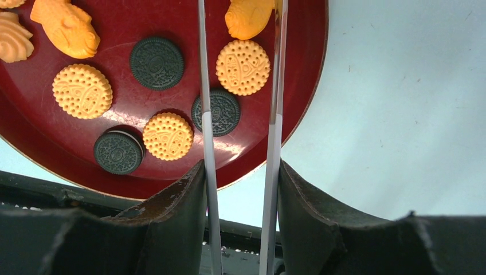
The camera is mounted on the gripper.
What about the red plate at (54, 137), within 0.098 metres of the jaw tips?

Nope

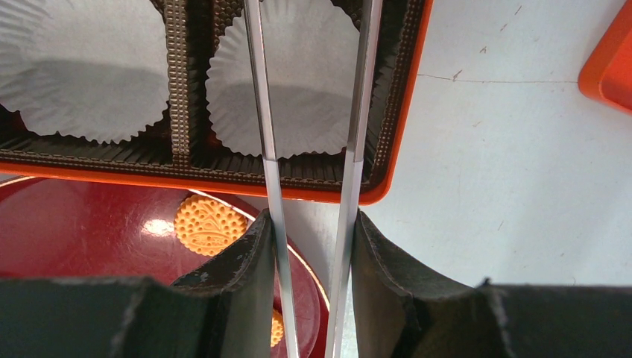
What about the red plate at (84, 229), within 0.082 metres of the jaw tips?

Nope

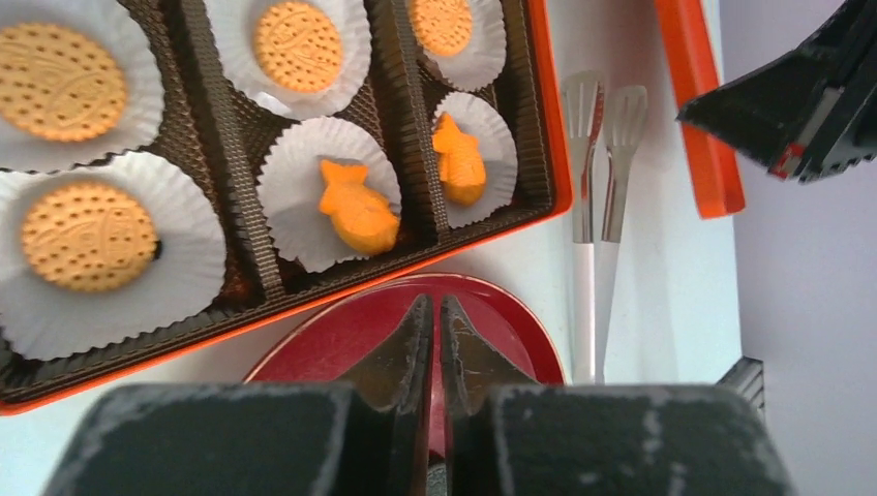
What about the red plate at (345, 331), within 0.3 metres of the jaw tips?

Yep

